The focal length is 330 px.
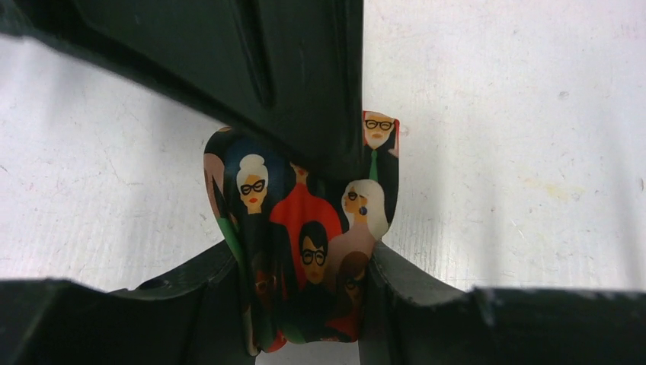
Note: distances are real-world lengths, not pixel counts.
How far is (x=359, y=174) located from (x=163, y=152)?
0.373 feet

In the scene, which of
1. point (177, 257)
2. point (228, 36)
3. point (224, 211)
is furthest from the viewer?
point (177, 257)

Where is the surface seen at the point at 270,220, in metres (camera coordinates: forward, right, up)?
(0.094, -0.015, -0.010)

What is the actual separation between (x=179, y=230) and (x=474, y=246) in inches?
5.52

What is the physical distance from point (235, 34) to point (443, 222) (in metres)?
0.129

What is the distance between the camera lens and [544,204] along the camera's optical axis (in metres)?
0.159

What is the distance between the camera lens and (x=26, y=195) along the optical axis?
0.160m

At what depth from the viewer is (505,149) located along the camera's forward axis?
165mm

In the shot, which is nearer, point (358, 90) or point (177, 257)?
point (358, 90)

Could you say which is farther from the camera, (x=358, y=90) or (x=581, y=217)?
(x=581, y=217)

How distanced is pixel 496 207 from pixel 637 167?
0.075 meters

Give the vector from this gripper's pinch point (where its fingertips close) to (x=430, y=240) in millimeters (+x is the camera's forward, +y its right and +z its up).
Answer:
(6, 57, -9)

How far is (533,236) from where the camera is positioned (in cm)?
15.6

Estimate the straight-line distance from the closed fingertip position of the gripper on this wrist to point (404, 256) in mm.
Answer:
47

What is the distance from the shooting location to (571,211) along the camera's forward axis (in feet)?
0.520

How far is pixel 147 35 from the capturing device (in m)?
0.058

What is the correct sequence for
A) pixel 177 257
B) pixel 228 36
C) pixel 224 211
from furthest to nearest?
pixel 177 257 → pixel 224 211 → pixel 228 36

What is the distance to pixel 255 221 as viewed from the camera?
0.094m

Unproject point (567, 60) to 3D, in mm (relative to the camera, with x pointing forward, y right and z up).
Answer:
(174, 132, 68)

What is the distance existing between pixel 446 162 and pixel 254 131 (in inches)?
4.49

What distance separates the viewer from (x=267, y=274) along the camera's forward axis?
9.6 centimetres

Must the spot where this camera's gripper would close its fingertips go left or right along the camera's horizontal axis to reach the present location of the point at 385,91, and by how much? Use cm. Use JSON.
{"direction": "right", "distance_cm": 3.8}

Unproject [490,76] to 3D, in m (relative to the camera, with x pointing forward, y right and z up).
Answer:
(0.172, 0.089, 0.058)

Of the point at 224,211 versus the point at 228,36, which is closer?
the point at 228,36

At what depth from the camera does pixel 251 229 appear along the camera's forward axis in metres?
0.093

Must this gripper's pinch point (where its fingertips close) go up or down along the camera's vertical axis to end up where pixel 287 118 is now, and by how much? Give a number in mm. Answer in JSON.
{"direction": "up", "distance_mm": 34}

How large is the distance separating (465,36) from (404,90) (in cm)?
4.7
